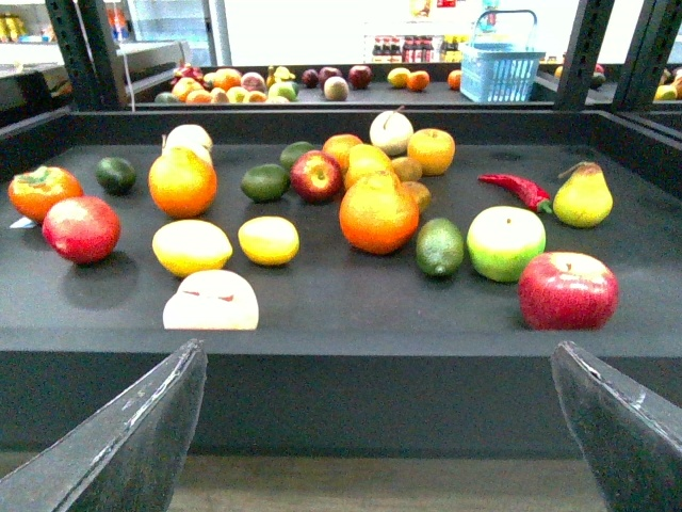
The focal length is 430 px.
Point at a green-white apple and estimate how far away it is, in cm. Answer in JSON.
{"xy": [505, 237], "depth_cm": 48.1}
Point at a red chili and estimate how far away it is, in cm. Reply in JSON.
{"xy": [536, 197], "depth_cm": 67.7}
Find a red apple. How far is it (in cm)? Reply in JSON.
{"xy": [567, 288], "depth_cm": 37.6}
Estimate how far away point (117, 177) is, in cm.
71.4
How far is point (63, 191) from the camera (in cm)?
61.2
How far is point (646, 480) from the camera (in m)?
0.073
